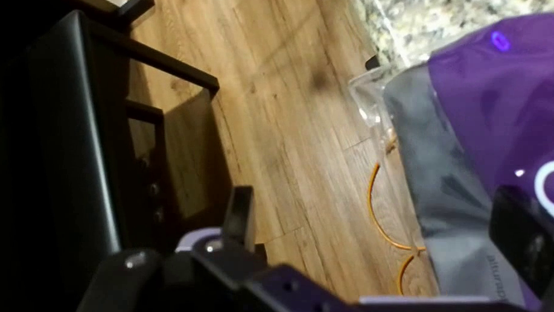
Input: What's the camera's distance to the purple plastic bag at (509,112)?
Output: Roughly 146 mm.
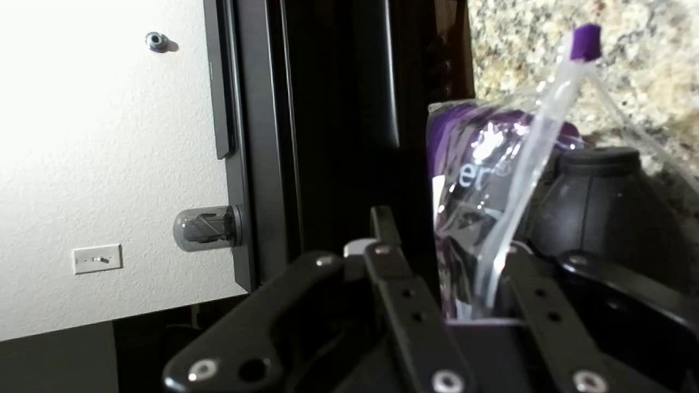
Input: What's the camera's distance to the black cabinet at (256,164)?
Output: Roughly 1074 mm.
